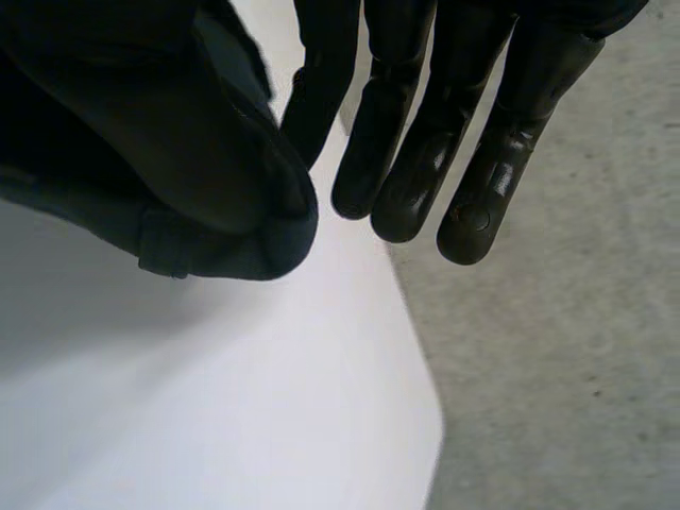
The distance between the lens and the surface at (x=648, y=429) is 535 millimetres.
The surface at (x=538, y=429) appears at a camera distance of 588 millimetres.
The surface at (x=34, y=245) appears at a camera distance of 180 millimetres.
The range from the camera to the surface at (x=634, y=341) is 524 millimetres.
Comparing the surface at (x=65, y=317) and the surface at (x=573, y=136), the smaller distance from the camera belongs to the surface at (x=65, y=317).
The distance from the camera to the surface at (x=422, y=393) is 583 millimetres.
